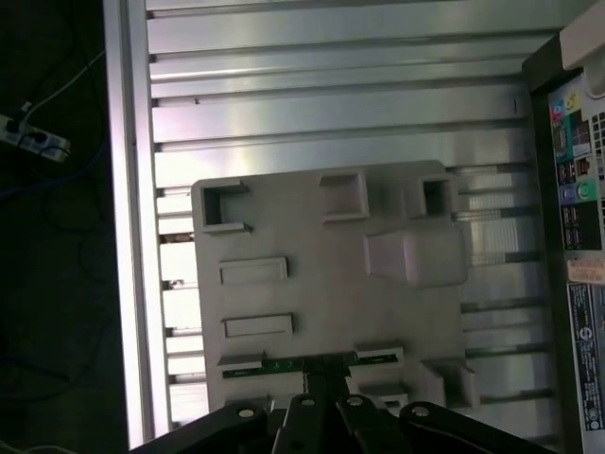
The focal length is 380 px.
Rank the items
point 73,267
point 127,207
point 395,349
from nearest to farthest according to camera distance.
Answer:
1. point 395,349
2. point 127,207
3. point 73,267

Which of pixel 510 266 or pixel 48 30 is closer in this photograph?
pixel 510 266

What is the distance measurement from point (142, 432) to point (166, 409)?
29mm

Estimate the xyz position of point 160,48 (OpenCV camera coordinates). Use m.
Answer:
(-0.124, -0.163, 0.328)

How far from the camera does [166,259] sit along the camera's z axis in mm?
320

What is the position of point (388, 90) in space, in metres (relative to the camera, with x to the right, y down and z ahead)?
(0.077, -0.125, 0.329)

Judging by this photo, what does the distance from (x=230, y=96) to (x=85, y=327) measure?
107.5 centimetres

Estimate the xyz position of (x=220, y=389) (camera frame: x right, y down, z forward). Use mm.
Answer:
(-66, 130, 309)

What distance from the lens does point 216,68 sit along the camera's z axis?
32.8 centimetres

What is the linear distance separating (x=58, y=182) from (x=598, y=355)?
132.7 centimetres

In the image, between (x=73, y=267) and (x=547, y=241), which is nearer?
(x=547, y=241)

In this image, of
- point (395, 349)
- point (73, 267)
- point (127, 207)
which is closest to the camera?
point (395, 349)

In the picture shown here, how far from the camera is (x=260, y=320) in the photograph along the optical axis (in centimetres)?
30.3

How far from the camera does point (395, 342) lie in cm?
31.4

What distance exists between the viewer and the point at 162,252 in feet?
1.051

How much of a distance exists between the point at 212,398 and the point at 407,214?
0.731 feet

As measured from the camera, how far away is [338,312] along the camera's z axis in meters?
0.313

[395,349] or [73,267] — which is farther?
[73,267]

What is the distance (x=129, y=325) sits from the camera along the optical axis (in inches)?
12.50

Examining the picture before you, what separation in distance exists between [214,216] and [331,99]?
14.4 centimetres

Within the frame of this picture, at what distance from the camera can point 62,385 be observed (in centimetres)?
112.2

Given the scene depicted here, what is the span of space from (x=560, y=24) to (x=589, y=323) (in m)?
0.263

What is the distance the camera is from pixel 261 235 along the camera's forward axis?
315 mm
